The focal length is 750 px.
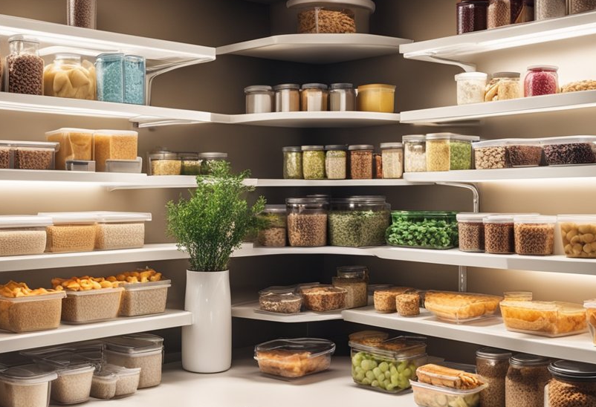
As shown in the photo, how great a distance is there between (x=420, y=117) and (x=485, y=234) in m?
0.54

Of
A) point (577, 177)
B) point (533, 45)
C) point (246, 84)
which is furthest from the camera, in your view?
point (246, 84)

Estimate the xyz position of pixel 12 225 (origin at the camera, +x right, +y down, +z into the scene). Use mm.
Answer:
(-978, 75, 2572)

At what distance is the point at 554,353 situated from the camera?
2.43m

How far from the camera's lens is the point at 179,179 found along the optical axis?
3049 mm

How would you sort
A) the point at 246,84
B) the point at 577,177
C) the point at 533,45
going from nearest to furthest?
the point at 577,177
the point at 533,45
the point at 246,84

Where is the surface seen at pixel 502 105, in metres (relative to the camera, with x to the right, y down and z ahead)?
(0.72, -0.34, 2.66)

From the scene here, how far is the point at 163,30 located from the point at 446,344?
6.16ft

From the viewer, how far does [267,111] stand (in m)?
3.36

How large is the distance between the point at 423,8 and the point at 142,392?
2.05m

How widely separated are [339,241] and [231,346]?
2.32 feet

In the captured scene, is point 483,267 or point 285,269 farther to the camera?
point 285,269

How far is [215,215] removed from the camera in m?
3.02

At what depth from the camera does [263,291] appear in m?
3.31

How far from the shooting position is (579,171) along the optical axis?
2413mm

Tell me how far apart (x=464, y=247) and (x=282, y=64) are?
5.00 ft

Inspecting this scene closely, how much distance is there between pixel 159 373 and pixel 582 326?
1595 mm

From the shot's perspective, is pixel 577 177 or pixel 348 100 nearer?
pixel 577 177

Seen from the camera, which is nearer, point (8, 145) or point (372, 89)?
point (8, 145)

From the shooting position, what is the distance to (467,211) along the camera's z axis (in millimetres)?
3209

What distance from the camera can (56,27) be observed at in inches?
104

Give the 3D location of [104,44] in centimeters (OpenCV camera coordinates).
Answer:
(-72, -59, 281)

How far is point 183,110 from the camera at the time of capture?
316cm
